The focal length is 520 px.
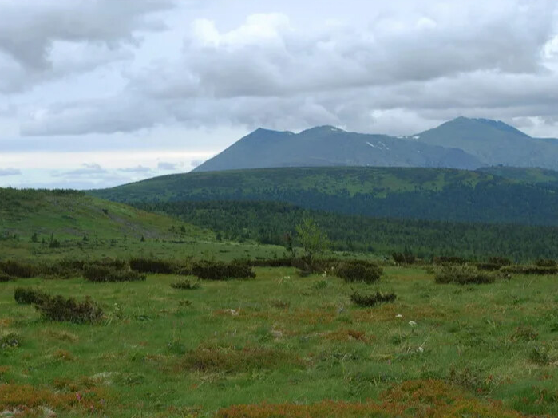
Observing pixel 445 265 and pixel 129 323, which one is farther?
pixel 445 265

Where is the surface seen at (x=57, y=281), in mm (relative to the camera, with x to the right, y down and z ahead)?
(-14755, 4810, 34935)

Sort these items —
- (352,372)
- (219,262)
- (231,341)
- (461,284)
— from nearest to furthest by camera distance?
1. (352,372)
2. (231,341)
3. (461,284)
4. (219,262)

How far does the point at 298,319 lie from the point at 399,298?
7.78 meters

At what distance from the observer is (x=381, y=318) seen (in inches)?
882

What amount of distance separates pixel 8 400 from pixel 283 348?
866 centimetres

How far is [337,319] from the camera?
22603 mm

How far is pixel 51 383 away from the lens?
13.8 meters

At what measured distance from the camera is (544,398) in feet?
39.5

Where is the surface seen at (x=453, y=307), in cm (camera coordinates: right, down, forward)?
(824, 467, 2480)

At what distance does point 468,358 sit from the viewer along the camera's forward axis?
52.2ft

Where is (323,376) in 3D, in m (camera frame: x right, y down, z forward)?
(1.25, 4.69, 14.69)

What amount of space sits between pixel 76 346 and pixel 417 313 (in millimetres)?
14105

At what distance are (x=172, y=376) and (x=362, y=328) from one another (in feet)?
28.5

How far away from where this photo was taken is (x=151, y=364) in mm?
15760

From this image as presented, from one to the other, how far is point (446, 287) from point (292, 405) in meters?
22.7

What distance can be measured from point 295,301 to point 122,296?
9323 mm

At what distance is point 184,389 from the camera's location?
13.6 meters

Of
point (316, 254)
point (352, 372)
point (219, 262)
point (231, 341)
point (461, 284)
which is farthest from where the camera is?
point (316, 254)

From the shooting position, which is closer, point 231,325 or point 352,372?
point 352,372

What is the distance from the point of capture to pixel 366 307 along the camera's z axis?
2549 cm

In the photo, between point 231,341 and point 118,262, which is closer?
point 231,341

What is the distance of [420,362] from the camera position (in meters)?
15.6
